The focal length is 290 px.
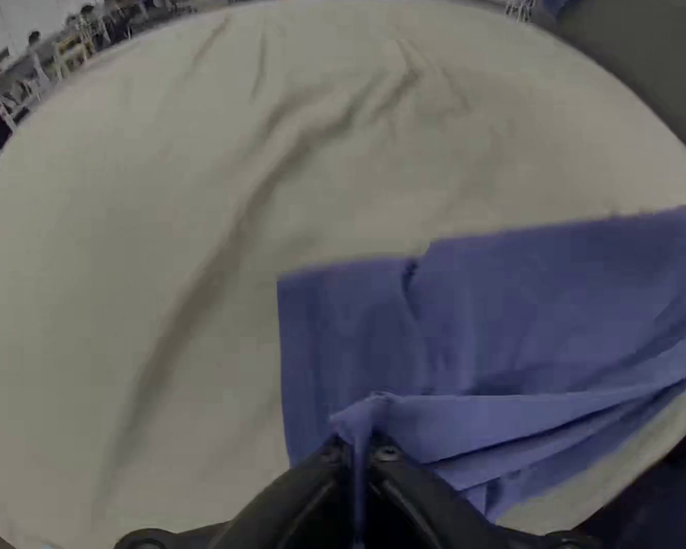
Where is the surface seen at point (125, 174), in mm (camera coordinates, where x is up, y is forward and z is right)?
(108, 242, -222)

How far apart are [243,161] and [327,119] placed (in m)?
0.09

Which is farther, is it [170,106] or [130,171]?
[170,106]

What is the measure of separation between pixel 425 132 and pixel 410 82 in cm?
11.6

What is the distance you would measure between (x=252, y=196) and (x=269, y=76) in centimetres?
22.5

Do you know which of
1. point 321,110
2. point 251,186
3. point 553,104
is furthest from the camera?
point 553,104

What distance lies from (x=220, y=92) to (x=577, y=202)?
42.5 cm

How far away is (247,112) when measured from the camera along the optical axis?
0.913 feet

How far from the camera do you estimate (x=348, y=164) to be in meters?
0.24

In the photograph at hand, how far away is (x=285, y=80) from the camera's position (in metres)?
0.32

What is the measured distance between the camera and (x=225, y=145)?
9.87 inches

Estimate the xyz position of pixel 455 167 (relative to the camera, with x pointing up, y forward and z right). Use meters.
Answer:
(0.100, 0.247, 0.101)

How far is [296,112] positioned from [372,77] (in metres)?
0.13

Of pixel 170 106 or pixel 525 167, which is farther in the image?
pixel 170 106

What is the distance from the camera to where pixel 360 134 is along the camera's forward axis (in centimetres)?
25.5

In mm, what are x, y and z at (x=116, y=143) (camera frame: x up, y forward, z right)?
(170, 276, -280)

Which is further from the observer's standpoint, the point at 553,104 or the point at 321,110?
the point at 553,104

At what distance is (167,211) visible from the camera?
0.22m

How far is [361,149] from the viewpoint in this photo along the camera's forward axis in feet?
0.82

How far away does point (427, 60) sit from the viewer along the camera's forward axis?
1.191 ft

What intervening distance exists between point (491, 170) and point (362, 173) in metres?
0.12

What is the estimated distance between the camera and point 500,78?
0.36 m

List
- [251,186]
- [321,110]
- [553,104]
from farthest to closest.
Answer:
1. [553,104]
2. [321,110]
3. [251,186]
